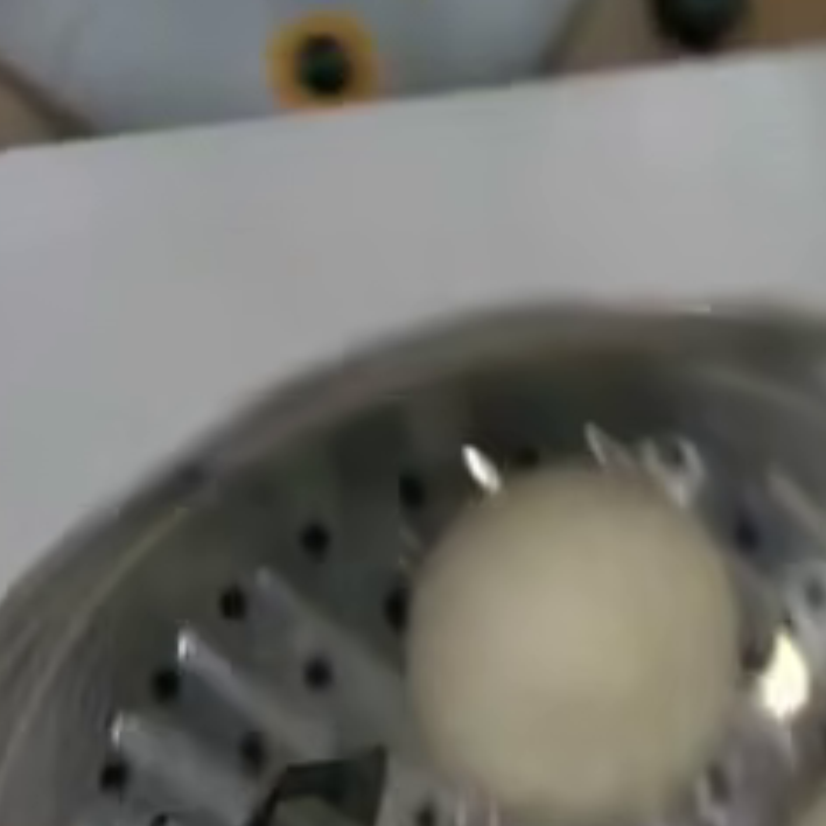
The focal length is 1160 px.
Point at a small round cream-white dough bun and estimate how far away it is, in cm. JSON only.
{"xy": [572, 645], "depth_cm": 22.7}
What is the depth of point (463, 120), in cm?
41.7
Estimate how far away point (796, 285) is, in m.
0.44
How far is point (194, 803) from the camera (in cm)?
25.8
